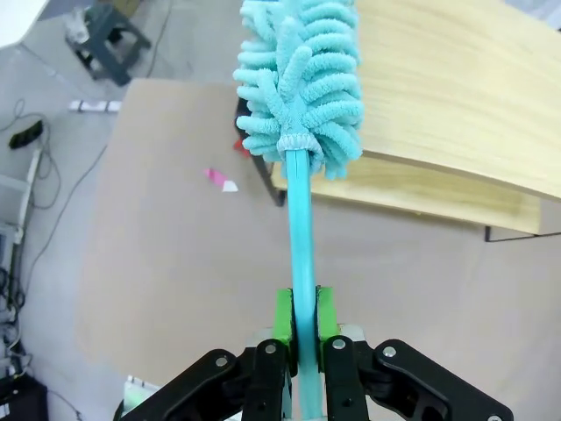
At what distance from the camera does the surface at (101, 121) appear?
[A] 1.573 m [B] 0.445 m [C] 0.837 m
A
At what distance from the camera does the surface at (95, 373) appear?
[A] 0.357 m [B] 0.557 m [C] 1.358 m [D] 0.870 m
C
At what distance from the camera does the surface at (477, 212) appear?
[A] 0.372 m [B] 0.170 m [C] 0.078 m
A
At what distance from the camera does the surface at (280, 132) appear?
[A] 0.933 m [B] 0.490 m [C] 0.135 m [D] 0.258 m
C
